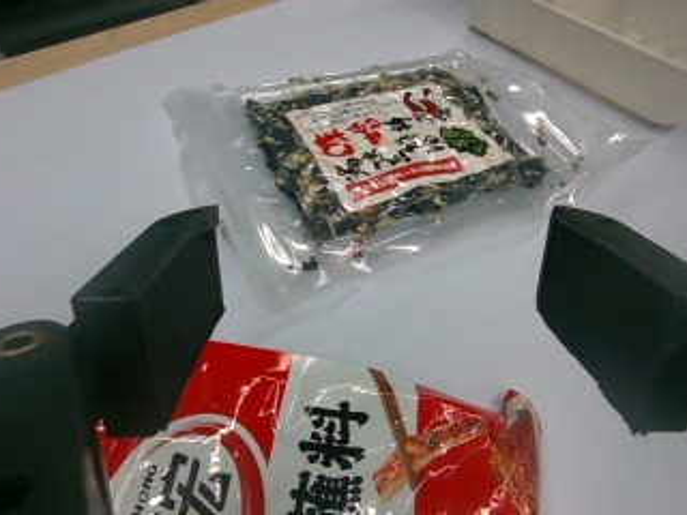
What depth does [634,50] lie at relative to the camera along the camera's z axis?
0.339 meters

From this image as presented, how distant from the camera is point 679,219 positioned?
303 mm

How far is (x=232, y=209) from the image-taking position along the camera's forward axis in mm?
265

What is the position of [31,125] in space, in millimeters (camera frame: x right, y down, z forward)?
(-206, -87, 309)

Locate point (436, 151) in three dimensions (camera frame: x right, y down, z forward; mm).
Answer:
(60, -68, 299)

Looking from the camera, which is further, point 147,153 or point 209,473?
point 147,153

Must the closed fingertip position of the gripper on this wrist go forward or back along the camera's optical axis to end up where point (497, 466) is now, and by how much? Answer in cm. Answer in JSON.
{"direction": "forward", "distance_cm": 7.2}

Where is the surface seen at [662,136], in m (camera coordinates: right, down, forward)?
(0.252, -0.096, 0.360)

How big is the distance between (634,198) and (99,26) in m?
1.860

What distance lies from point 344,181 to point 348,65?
156mm

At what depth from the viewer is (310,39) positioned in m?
0.406

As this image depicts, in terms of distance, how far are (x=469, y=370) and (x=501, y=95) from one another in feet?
0.730

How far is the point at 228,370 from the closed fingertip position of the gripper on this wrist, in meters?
0.129

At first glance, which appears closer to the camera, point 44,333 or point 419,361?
point 44,333

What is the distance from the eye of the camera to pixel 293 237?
0.253m

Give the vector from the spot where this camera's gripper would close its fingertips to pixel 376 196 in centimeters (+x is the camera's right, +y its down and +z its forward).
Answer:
(1.3, -3.1, 16.3)

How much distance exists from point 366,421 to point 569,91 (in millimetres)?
337

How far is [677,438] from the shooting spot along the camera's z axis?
213mm

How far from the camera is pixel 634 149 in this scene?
347 mm

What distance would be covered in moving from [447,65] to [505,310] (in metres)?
0.225

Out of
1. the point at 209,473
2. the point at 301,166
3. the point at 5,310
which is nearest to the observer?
the point at 209,473

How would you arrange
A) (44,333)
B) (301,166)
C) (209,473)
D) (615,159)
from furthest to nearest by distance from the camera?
1. (615,159)
2. (301,166)
3. (209,473)
4. (44,333)

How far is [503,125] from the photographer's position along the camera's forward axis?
334mm

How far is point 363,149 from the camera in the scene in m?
0.295

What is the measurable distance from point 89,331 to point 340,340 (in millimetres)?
165

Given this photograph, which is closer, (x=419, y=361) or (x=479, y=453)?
(x=479, y=453)

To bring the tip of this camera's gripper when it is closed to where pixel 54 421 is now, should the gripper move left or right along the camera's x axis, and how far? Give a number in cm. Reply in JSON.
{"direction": "left", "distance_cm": 4.1}
